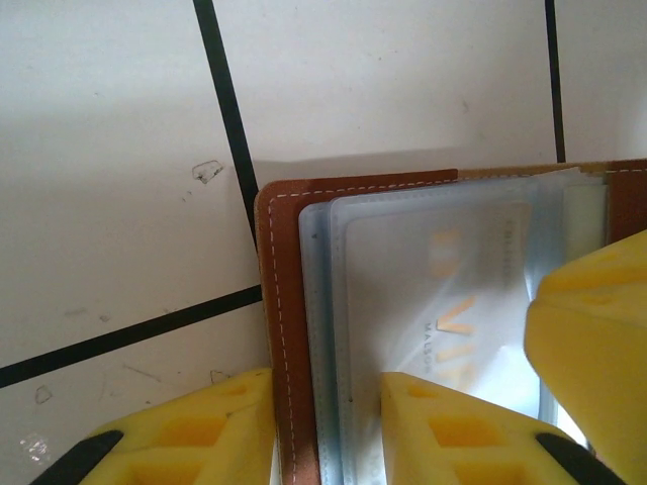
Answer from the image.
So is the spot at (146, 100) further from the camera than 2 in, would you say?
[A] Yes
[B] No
[A] Yes

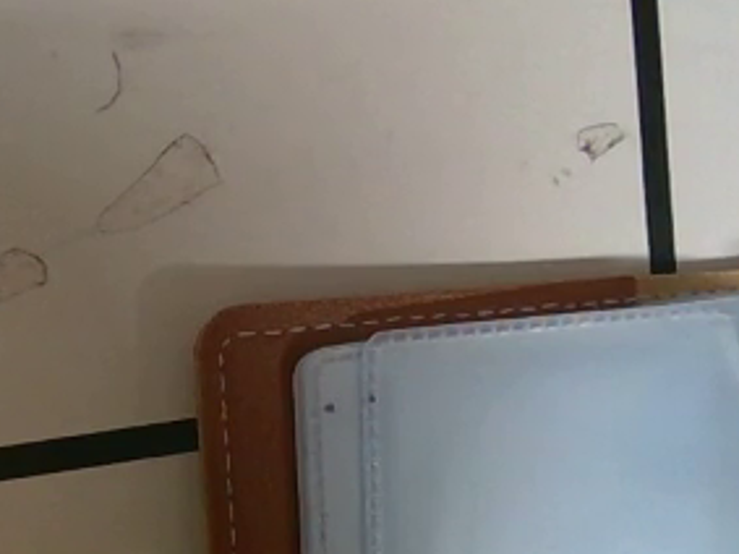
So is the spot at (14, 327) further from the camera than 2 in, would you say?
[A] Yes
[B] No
[A] Yes

